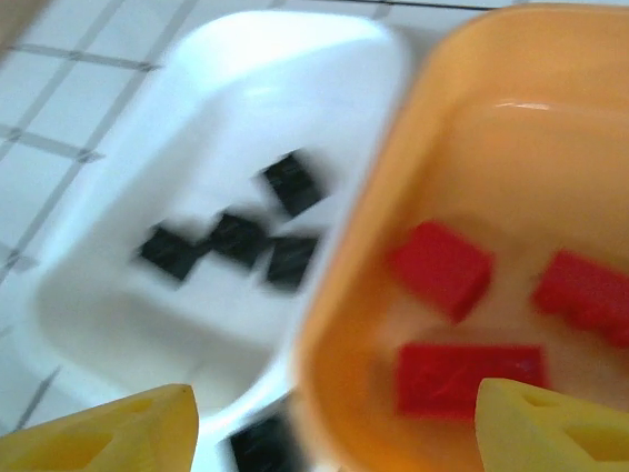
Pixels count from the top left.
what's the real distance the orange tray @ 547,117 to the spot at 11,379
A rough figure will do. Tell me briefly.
approx 39 cm
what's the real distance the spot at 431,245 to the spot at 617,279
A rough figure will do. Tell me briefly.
approx 8 cm
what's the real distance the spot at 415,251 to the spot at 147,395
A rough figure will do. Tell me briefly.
approx 16 cm
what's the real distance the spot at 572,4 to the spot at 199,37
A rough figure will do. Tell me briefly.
approx 22 cm
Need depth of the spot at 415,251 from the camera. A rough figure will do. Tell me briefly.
It's roughly 22 cm from the lens.
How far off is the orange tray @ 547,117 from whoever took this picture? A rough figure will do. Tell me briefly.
Roughly 26 cm from the viewpoint.
